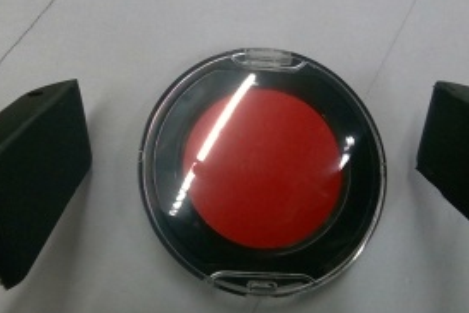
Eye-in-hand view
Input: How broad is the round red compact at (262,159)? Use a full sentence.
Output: To fit around the round red compact at (262,159), the fingers should spread 0.061 meters.
